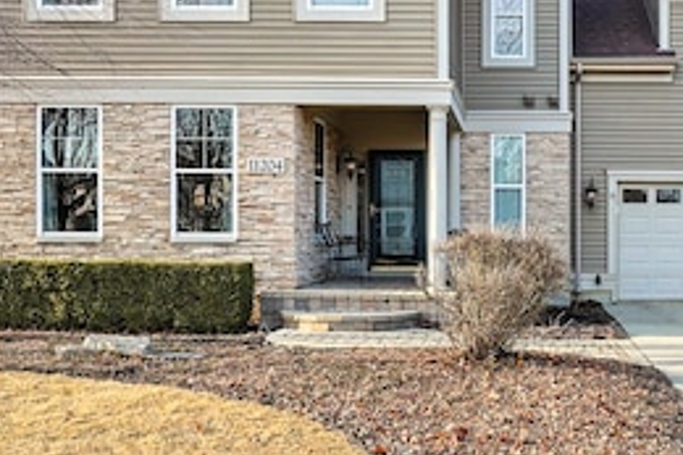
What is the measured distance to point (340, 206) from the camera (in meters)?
17.5

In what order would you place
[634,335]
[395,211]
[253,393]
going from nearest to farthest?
1. [253,393]
2. [634,335]
3. [395,211]

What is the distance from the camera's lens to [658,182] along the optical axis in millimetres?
17417

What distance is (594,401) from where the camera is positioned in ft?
26.6

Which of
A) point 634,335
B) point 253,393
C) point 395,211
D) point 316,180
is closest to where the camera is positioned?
point 253,393

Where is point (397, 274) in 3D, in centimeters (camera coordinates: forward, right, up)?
(1697, 90, -73)

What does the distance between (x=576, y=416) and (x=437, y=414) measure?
99 centimetres

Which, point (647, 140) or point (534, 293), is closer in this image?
point (534, 293)

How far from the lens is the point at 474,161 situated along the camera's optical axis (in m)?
17.0

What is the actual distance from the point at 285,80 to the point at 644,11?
307 inches

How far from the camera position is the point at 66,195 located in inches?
568

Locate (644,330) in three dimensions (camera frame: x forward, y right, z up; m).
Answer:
(13.52, 3.88, -1.34)

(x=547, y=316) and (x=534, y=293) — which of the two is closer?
(x=534, y=293)

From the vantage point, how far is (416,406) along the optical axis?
8.06 meters

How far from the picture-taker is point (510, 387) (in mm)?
8687

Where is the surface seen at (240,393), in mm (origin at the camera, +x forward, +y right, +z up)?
(8685, -743, -1253)

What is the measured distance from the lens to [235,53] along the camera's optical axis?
1391 cm

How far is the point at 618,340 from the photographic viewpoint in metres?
12.4

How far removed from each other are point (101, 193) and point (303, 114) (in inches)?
107

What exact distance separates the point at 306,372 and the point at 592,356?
3079mm

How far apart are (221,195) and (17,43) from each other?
324 cm

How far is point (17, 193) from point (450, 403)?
814cm

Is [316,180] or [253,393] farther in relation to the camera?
[316,180]
